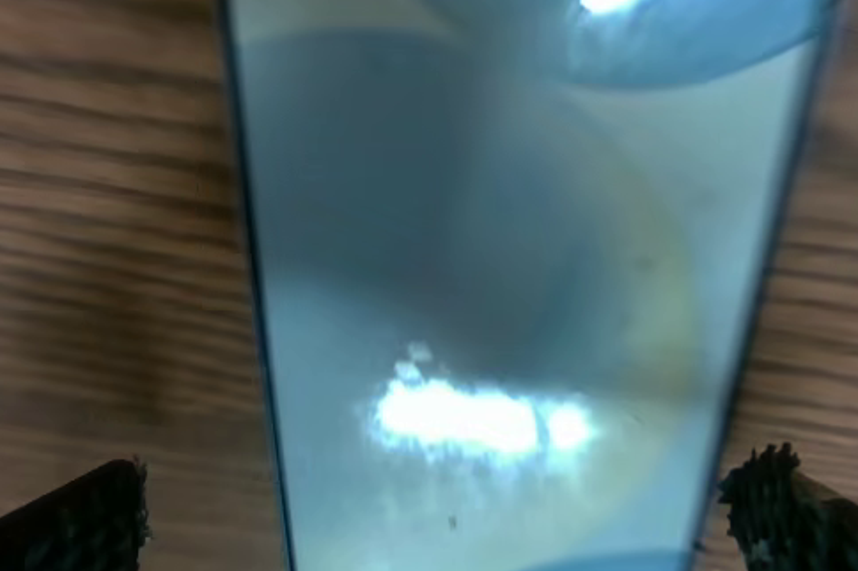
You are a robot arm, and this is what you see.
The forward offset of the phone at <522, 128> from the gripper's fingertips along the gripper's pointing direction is 12 mm.
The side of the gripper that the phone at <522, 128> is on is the right.
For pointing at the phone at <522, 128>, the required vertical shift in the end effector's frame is up.
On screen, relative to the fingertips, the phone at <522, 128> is higher.
